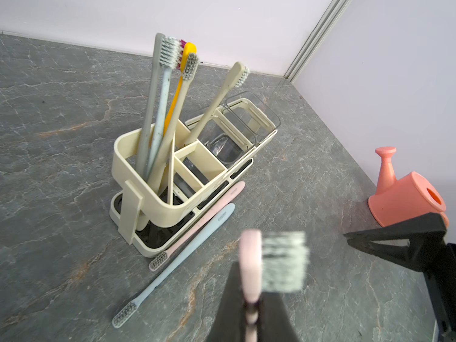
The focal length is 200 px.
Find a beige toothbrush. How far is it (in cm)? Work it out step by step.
Pixel: (237, 74)
Endpoints: (188, 144), (244, 65)
Size in the image = sqrt((244 - 188)**2 + (144 - 65)**2) = 97 px
Real size ~ 9.0 cm
Distance from the camera = focal length * real size / size in the image = 200 * 9.0 / 97 = 18.6 cm
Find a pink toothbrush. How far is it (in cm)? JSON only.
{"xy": [156, 263], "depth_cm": 22.4}
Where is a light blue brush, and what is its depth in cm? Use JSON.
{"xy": [225, 212], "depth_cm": 30.4}
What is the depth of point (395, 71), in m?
0.590
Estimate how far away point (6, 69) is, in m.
0.277
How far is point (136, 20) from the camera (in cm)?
41.5
